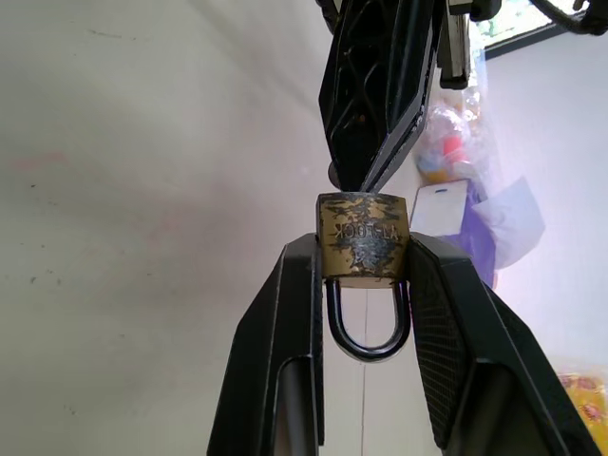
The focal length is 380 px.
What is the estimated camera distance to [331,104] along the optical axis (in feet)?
0.336

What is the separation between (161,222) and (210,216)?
0.084ft

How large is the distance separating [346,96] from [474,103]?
1.467 ft

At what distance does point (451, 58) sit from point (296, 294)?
0.370 feet

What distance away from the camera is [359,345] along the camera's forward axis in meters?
0.091

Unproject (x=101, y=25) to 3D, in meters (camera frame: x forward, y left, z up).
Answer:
(0.141, 0.075, 0.076)

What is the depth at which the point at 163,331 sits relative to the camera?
14.0cm

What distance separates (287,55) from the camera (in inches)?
9.43

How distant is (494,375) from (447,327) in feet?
0.033

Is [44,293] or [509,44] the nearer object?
[44,293]

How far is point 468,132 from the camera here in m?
0.430

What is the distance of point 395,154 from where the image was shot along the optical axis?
10.8cm

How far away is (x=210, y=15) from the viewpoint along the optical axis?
192 mm

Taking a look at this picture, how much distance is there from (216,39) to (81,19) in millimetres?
70

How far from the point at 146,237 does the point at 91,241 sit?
0.068 ft

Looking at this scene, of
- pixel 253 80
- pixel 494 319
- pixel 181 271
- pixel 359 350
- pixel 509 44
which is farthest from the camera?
pixel 509 44

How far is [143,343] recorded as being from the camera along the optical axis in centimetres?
13.3

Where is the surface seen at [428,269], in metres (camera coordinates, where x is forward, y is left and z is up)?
(0.076, -0.026, -0.009)

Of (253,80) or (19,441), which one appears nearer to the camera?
(19,441)

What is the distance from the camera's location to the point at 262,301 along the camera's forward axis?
7.0 cm

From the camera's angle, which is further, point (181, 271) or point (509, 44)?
point (509, 44)

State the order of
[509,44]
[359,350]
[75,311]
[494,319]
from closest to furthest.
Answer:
[494,319], [359,350], [75,311], [509,44]

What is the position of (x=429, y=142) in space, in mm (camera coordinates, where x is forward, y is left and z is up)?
(414, -143, 93)
